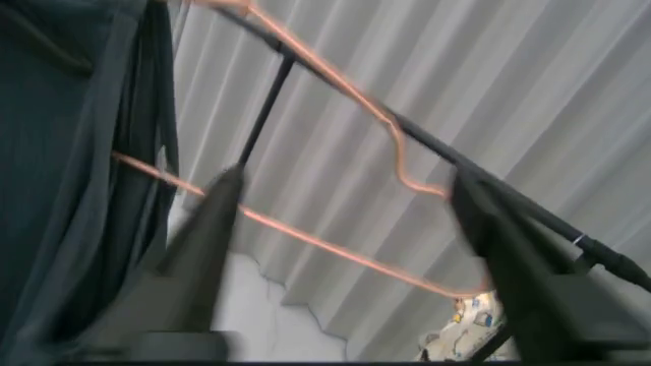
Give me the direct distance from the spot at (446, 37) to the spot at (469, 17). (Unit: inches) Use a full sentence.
The straight-line distance between the spot at (446, 37) and the spot at (469, 17) is 3.3 in.

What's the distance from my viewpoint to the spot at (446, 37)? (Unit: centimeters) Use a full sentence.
The spot at (446, 37) has a depth from the camera of 104.3 cm.

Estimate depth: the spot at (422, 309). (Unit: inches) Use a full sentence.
The z-distance from the camera to the spot at (422, 309) is 50.2 in.

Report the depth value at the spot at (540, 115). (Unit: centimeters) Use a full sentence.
The spot at (540, 115) appears at a camera distance of 96.6 cm.

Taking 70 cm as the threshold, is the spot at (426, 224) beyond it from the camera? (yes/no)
Yes.

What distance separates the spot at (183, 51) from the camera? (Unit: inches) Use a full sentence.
The distance from the camera to the spot at (183, 51) is 63.4 in.

